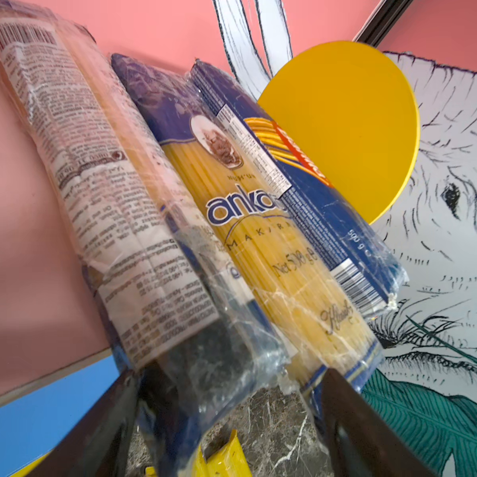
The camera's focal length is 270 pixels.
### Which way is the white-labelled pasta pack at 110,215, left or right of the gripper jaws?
Left

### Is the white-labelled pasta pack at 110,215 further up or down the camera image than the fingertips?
Up

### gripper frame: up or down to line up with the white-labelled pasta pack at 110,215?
Up

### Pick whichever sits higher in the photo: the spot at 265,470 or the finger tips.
The finger tips

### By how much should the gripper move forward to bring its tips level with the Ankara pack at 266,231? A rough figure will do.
81mm

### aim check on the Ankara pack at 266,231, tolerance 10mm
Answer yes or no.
No

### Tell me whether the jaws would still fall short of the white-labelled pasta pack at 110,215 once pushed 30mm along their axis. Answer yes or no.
Yes

